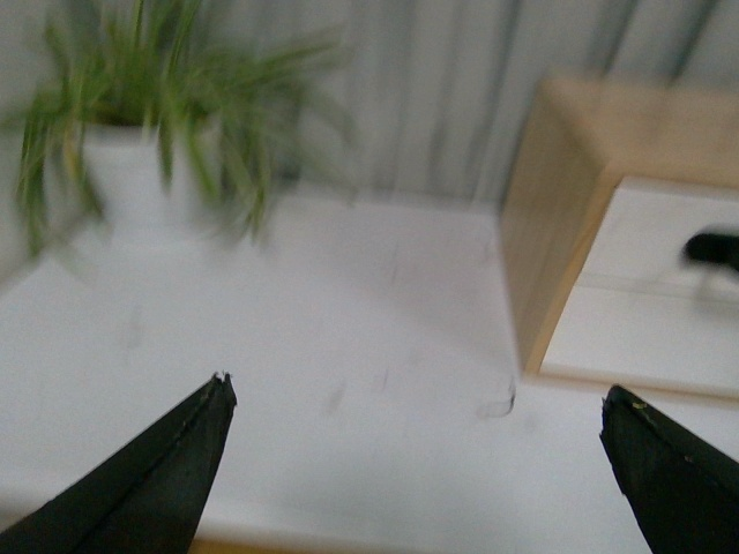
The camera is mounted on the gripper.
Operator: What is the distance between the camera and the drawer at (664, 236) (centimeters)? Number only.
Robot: 32.1
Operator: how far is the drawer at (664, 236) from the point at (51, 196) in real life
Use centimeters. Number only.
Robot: 61.3
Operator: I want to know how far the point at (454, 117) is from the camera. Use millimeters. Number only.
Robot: 606
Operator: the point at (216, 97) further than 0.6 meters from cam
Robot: No.
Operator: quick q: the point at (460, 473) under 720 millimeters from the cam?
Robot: Yes.
